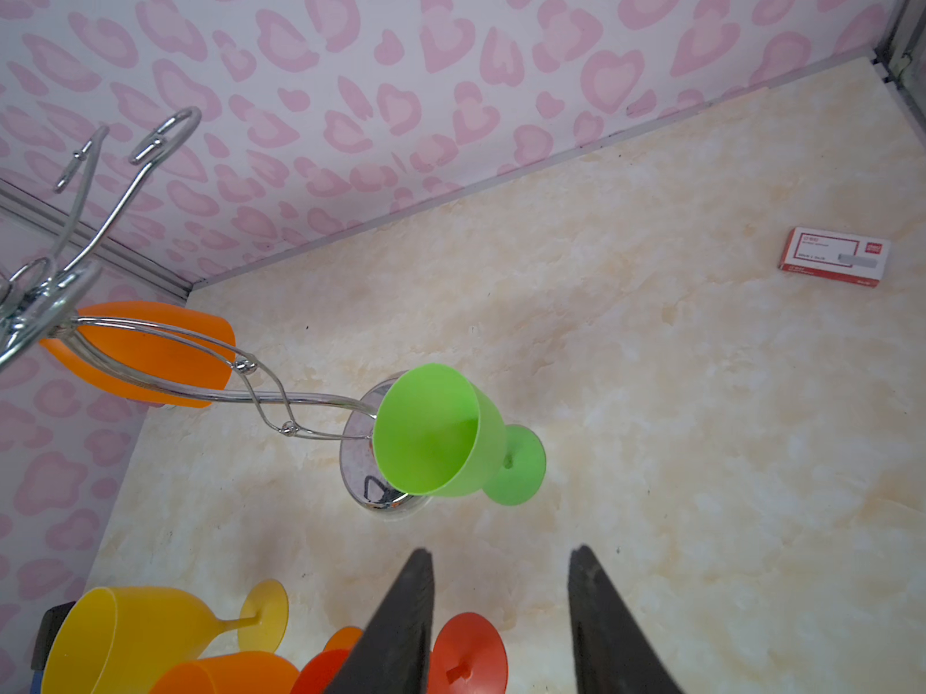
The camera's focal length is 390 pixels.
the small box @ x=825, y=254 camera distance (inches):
13.6
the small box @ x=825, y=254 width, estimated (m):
0.043
